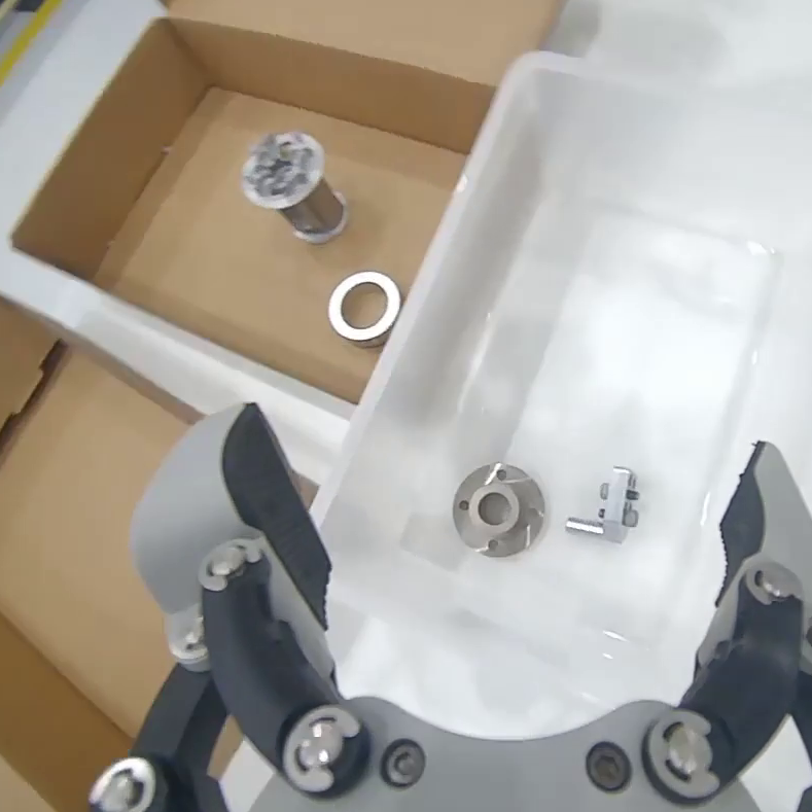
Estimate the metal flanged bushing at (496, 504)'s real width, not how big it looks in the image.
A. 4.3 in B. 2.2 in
B
